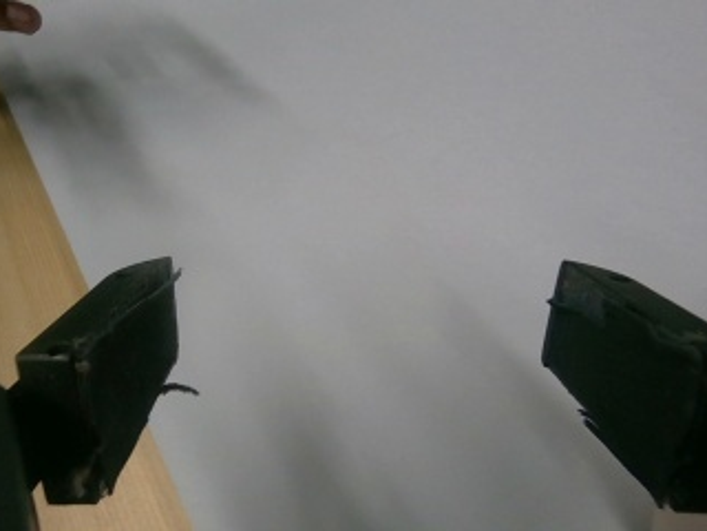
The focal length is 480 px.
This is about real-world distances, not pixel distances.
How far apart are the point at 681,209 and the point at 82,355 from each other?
0.256 metres

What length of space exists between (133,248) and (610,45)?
0.324 m

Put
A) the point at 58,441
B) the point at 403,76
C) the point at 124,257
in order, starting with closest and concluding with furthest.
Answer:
the point at 58,441
the point at 124,257
the point at 403,76

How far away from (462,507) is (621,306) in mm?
101

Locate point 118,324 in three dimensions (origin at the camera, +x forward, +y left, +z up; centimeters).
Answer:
(6.9, 3.5, -0.9)

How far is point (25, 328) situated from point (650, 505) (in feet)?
0.800

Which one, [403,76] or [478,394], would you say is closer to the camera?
[478,394]

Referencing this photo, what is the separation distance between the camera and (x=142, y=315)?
0.076 meters

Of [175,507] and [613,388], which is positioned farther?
[175,507]

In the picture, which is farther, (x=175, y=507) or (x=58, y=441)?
(x=175, y=507)

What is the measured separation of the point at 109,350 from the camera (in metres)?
0.066

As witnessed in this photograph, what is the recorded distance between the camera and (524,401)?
0.572 ft

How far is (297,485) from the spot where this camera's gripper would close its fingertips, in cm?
8.1

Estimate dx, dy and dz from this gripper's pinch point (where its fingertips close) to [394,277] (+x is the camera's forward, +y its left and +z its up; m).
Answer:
(0.097, -0.018, 0.001)

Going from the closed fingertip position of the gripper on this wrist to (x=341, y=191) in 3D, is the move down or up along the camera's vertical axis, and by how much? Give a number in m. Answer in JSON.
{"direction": "up", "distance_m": 0.044}

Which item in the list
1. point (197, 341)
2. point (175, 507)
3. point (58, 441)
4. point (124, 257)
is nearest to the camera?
point (58, 441)

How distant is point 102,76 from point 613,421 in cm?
36.1

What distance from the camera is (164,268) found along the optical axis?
0.088 meters

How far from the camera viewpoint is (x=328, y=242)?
222 mm

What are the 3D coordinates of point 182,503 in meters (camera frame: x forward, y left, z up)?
(0.152, 0.056, -0.077)

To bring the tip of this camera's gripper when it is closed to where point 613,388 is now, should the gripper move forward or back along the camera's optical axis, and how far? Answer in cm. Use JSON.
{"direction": "back", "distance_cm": 3.1}

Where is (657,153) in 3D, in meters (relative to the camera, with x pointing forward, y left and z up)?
(0.258, -0.155, 0.057)

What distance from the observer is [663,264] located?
0.213m

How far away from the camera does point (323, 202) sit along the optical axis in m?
0.239

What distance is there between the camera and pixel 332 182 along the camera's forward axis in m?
0.248

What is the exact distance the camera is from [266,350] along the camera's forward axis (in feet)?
0.613

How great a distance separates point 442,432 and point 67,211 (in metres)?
0.211
